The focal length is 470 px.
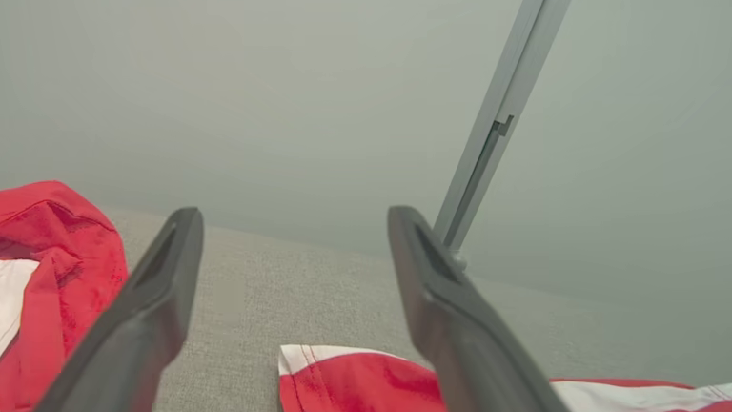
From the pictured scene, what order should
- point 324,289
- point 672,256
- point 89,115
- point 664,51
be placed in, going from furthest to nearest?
point 672,256
point 664,51
point 89,115
point 324,289

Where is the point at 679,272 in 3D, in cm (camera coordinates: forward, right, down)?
(93.8, 56.5, 11.8)

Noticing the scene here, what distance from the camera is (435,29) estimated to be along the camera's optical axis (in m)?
0.660

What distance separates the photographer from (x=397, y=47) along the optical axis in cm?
66.4

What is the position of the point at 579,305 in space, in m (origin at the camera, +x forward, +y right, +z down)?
(0.541, 0.223, 0.104)

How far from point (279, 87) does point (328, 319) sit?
39.8 centimetres

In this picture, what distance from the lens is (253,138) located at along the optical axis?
2.269 ft

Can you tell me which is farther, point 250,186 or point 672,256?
point 672,256

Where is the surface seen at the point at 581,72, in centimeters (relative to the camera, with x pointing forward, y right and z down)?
(73.4, 32.3, -20.2)

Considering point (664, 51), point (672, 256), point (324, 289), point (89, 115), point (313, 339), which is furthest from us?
point (672, 256)

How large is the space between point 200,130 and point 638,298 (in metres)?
0.844

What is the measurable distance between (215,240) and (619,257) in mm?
747

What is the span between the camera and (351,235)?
2.608 feet

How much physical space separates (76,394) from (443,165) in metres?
0.725

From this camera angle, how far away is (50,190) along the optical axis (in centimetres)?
31.7

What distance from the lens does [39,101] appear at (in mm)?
615

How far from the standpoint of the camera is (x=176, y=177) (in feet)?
2.303

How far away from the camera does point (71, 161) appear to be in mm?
663

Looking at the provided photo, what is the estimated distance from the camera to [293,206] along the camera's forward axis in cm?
75.5

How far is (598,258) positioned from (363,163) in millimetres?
468

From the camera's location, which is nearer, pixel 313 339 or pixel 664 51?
pixel 313 339

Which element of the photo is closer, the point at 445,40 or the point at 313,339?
the point at 313,339

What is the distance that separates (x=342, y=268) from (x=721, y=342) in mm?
436
